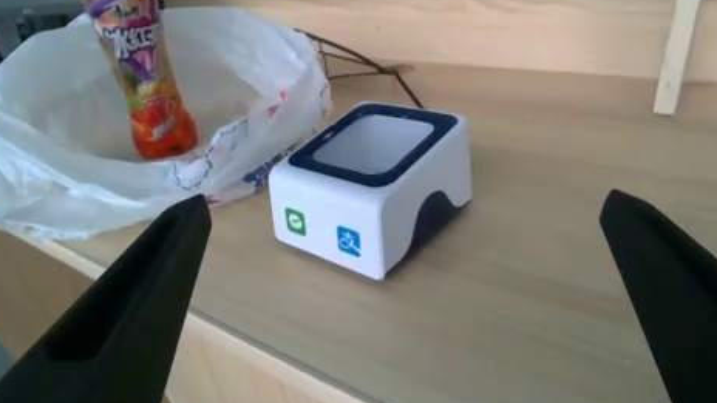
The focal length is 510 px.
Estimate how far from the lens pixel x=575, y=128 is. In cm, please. Somewhere near 46.6 centimetres.
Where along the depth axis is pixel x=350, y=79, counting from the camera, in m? Pixel x=350, y=79 sits about 0.684 metres away.
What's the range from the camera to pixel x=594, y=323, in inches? 10.2 inches or so.
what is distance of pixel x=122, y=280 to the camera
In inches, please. Depth: 3.4 inches.
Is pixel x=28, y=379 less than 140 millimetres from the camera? Yep
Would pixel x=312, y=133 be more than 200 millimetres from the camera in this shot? Yep
